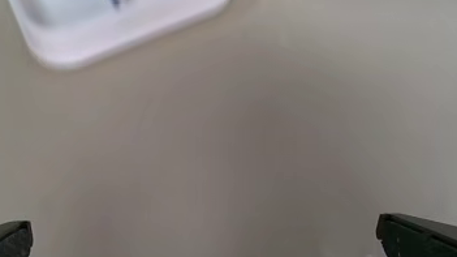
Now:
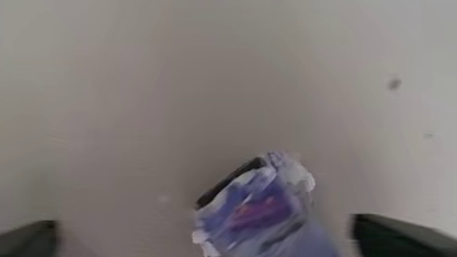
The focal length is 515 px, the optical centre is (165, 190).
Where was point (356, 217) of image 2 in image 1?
on the gripper
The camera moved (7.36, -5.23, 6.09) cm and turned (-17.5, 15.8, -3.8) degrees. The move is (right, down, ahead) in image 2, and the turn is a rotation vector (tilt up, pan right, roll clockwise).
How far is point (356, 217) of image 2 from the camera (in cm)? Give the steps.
Same point in image 1: it moves with the camera, so can't triangulate
Depth by eye ≈ 10.1 cm
